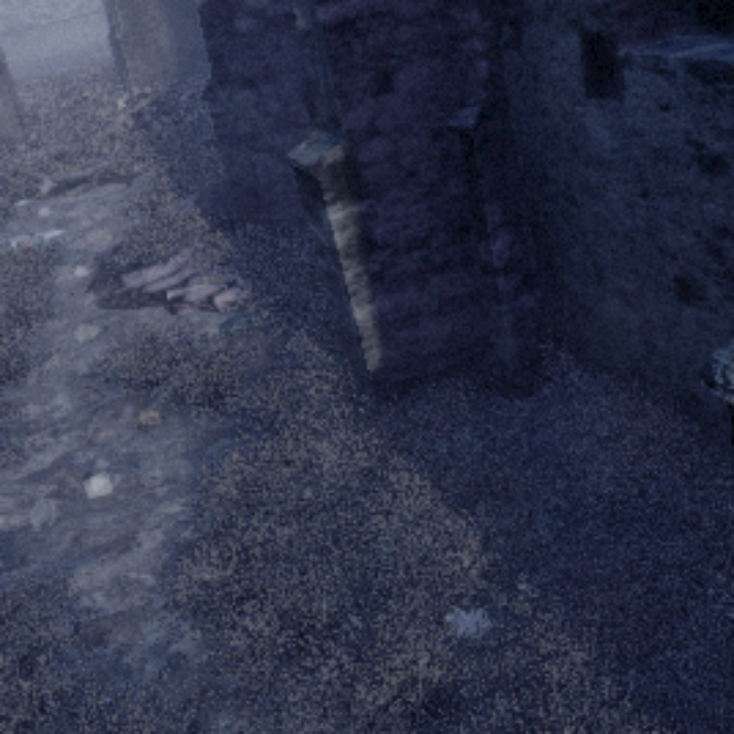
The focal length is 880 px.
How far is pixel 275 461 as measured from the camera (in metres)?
6.18

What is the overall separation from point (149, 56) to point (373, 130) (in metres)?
27.4

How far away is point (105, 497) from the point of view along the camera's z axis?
6.87m

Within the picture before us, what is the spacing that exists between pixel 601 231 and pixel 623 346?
807mm

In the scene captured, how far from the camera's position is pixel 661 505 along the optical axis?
5.04m

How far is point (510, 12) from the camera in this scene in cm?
563

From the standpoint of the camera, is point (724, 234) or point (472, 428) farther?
point (472, 428)

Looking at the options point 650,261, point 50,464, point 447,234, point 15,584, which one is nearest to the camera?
point 650,261

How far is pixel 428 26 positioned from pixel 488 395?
9.42 feet

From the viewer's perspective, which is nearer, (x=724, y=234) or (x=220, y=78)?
(x=724, y=234)

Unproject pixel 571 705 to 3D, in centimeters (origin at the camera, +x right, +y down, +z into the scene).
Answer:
(87, 141, 414)

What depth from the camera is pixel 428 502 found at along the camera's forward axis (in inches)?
214

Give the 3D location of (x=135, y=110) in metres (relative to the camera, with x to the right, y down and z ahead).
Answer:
(-6.89, -7.66, 24.78)

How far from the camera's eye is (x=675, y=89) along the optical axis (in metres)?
4.47

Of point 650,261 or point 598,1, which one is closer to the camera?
point 598,1

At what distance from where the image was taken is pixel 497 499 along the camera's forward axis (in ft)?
18.5

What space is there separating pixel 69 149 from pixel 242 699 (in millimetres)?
19448

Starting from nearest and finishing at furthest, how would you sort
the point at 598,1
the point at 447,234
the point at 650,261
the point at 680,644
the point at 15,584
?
the point at 680,644 → the point at 598,1 → the point at 650,261 → the point at 15,584 → the point at 447,234

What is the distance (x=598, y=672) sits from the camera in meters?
4.26

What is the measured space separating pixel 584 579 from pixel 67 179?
1613 centimetres

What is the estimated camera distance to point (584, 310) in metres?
6.27

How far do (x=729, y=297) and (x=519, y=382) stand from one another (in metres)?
2.30

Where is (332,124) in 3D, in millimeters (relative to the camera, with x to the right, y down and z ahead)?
(-243, -1723, 5958)
